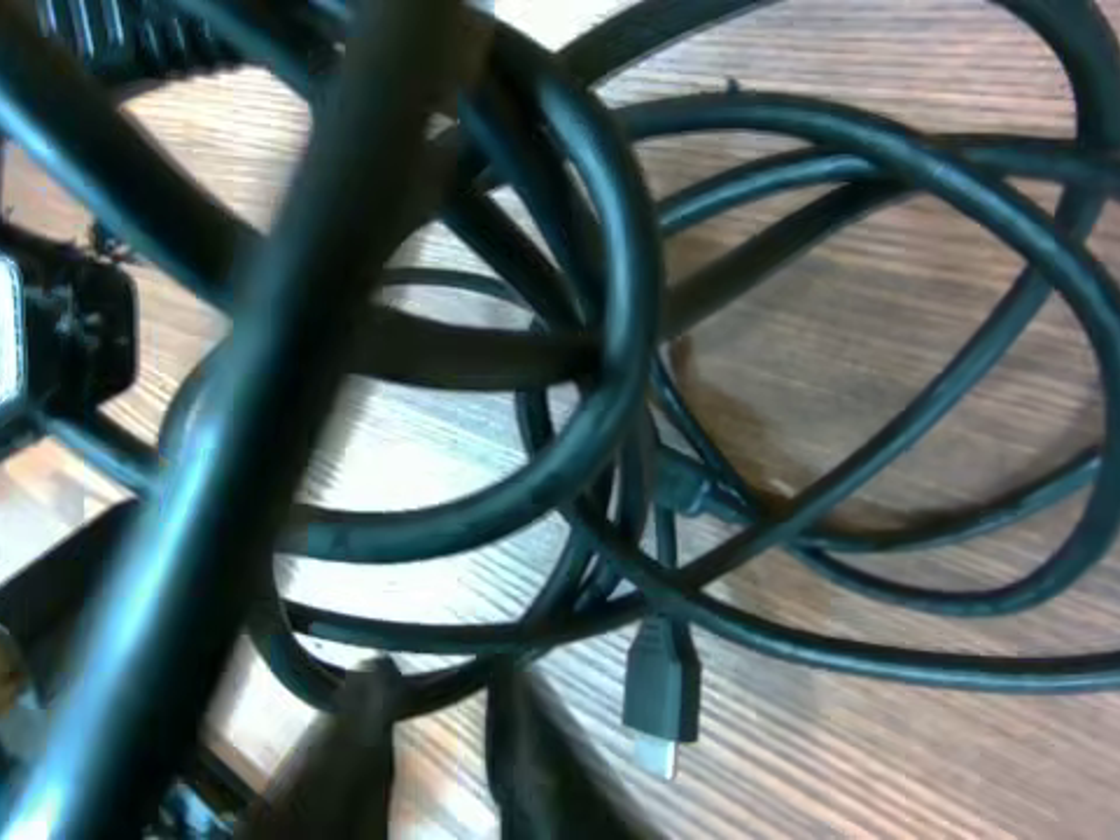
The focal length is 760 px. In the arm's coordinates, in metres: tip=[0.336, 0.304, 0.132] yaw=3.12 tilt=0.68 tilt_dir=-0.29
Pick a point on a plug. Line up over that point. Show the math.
Plug: at (661, 677)
Spot straight below the gripper: (778, 441)
Error right in the image ≈ -0.012 m
Error up in the image ≈ -0.057 m
Image right, in the arm's axes = (cos(yaw), sin(yaw)) = (cos(3.12), sin(3.12)) = (-1.000, 0.022)
Image up, in the arm's axes = (-sin(yaw), cos(yaw)) = (-0.022, -1.000)
Move = error right × image right + error up × image up = -0.012 × (-1.000, 0.022) + (-0.057) × (-0.022, -1.000) = (0.013, 0.057) m
New position = tip + move = (0.336, 0.304) + (0.013, 0.057) = (0.349, 0.361) m
Distance to move = √(0.013² + 0.057²) = 0.058 m
Already lined up (within 0.02 m)? 0.058 ≥ 0.02, so no
